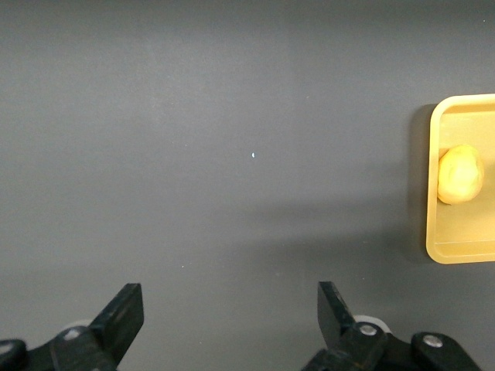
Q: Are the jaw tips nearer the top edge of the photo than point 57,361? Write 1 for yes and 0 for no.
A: 1.
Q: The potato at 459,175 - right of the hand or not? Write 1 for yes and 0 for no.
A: 1
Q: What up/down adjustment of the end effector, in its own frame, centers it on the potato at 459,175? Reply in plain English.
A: Move 58 mm up.
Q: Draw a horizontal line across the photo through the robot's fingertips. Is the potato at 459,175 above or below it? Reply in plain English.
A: In the photo, the potato at 459,175 is above the robot's fingertips.
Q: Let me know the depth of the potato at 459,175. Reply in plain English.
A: Somewhere near 439 mm.
